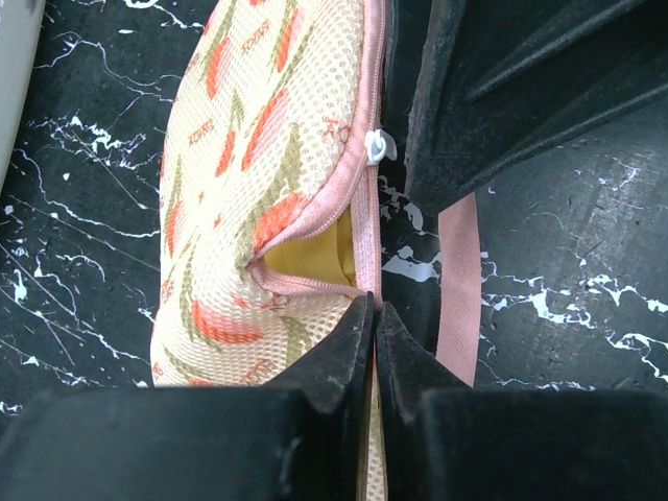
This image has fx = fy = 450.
Input: Determine if the end effector, advanced 20 mm along its pointing direction, would still be short of the bag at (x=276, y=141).
A) Yes
B) No
Output: A
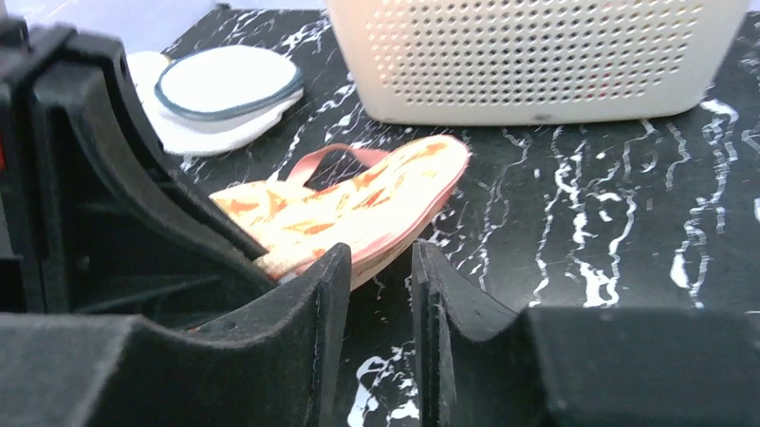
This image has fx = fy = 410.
Input: Determine if the end effector, advanced 410 mm along its pointing direction, would still be short of the cream slotted basket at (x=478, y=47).
A) Yes
B) No
Output: B
